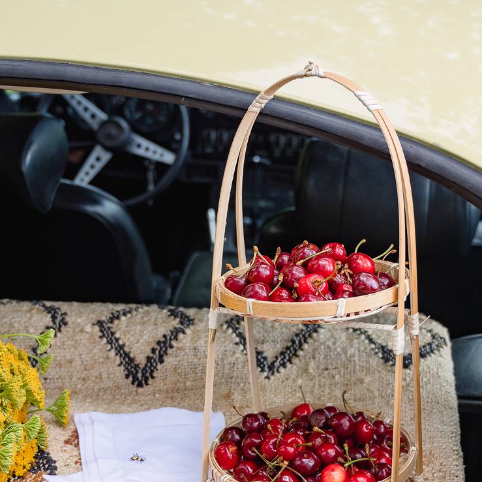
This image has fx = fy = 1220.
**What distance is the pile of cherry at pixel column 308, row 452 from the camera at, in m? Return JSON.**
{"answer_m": 1.151}

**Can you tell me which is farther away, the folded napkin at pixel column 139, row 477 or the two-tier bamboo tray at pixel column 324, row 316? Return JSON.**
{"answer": "folded napkin"}

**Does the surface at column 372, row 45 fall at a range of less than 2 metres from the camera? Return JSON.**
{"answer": true}

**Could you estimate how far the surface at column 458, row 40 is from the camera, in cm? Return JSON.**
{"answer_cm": 114.1}

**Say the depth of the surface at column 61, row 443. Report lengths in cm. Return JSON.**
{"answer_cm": 128.5}

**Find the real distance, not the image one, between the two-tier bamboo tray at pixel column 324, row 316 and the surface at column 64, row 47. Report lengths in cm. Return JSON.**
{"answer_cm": 33.7}

